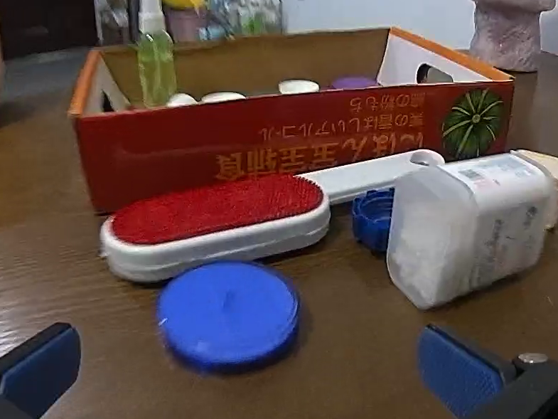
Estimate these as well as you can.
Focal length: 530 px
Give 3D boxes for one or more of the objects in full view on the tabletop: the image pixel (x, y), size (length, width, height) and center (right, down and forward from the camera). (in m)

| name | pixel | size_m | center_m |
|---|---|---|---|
| blue round lid | [217, 315] | [0.062, 0.057, 0.017] | [-0.023, 0.053, 0.243] |

